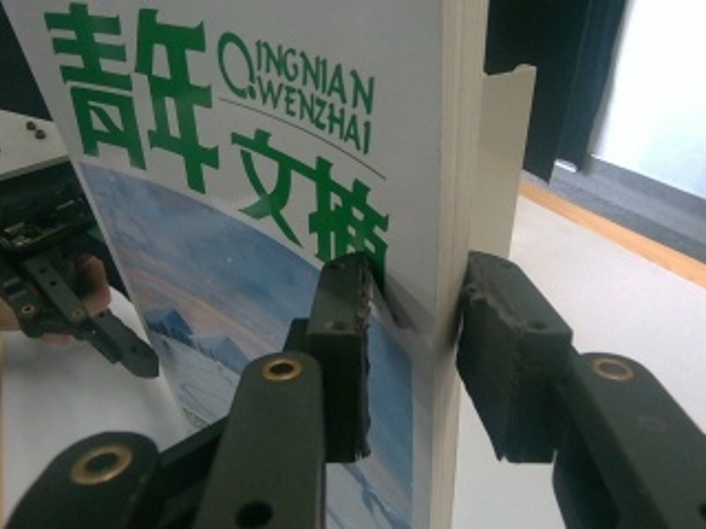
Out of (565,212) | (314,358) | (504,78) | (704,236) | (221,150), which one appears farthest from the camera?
(704,236)

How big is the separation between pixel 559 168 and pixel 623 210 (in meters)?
0.378

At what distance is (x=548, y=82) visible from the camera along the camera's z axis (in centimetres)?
140.9

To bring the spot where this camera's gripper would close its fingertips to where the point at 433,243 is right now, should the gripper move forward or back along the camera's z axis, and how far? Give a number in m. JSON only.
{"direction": "back", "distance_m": 0.027}

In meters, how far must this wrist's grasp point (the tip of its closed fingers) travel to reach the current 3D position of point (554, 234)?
0.401

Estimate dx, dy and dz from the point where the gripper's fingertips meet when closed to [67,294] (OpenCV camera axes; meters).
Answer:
(-0.163, 0.009, 0.145)

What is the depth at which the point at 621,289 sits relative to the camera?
39.2 cm

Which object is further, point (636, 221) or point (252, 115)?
point (636, 221)

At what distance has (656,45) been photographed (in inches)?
60.16

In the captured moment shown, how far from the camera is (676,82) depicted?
1.524 meters

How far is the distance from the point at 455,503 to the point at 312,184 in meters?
0.226

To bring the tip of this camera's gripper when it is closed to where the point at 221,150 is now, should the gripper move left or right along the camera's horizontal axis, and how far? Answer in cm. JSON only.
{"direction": "left", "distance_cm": 4.8}

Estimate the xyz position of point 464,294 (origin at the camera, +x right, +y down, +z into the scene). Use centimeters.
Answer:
(2.1, 0.6, 9.1)

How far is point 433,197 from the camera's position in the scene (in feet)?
0.265

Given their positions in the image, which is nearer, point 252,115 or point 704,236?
point 252,115

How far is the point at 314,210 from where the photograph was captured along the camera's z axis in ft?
0.352

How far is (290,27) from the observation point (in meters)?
0.087

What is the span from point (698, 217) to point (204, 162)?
1.939m

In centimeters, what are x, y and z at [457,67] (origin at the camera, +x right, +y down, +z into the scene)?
(1.6, -3.0, 7.1)

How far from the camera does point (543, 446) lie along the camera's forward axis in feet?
0.245

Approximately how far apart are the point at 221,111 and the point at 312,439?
0.278ft

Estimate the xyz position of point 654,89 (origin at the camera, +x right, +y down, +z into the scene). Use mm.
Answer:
(1039, -605, 1595)

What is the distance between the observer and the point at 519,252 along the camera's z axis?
1.454ft

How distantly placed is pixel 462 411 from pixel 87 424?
0.244 metres

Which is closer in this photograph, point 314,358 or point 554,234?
point 314,358

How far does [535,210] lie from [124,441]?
50.5 centimetres

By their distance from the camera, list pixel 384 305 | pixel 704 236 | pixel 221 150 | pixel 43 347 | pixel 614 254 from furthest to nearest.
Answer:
pixel 704 236, pixel 614 254, pixel 43 347, pixel 221 150, pixel 384 305
